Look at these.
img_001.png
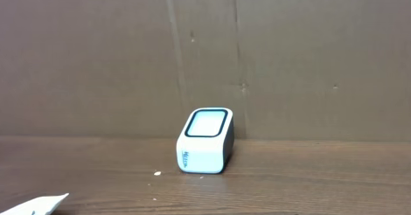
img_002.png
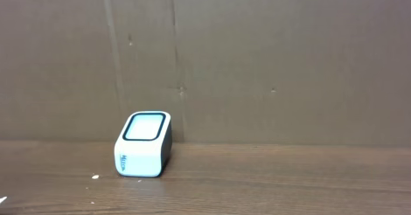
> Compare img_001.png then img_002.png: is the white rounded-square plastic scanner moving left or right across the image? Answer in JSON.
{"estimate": "left"}
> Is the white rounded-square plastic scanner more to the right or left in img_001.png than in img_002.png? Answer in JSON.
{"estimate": "right"}
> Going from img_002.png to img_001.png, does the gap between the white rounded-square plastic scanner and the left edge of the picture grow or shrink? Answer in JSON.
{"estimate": "grow"}
